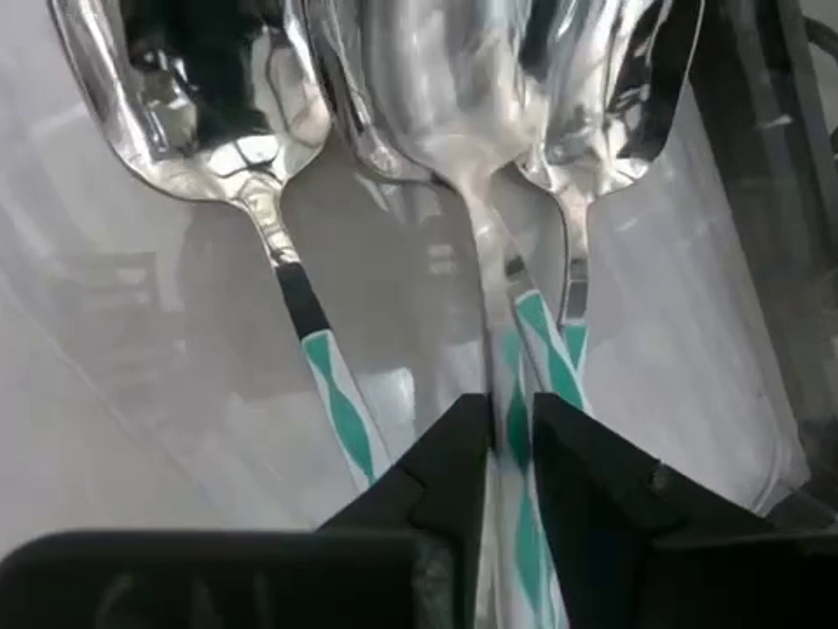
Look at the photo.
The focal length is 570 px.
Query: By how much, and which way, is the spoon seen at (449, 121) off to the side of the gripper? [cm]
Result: Left by 1.2 centimetres.
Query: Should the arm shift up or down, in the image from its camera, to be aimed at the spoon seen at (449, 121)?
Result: Up.
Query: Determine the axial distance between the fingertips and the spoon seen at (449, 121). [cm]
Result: 1.5 centimetres.
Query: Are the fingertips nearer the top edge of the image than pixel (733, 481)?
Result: Yes.
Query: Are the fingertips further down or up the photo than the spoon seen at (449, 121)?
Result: Down.
